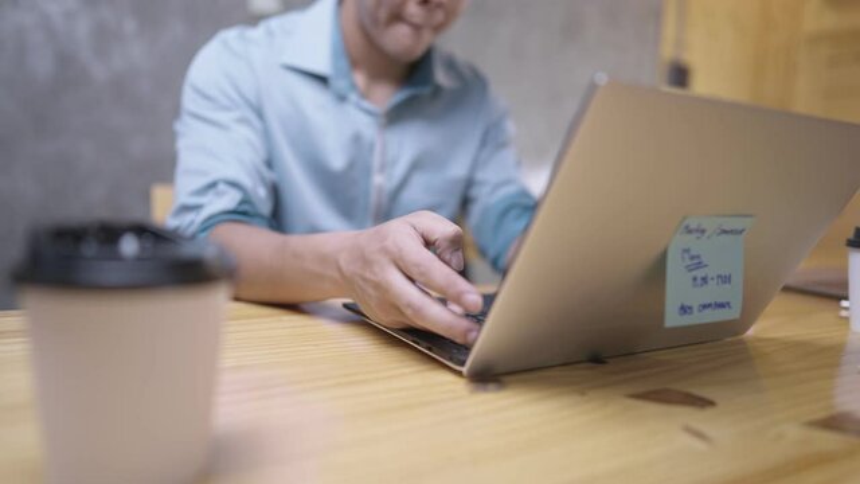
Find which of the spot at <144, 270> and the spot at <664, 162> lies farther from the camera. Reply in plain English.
Probably the spot at <664, 162>.

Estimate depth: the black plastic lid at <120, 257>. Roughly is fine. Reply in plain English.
I'd estimate 0.42m.

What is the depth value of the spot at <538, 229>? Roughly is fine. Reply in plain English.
Close to 0.54m.

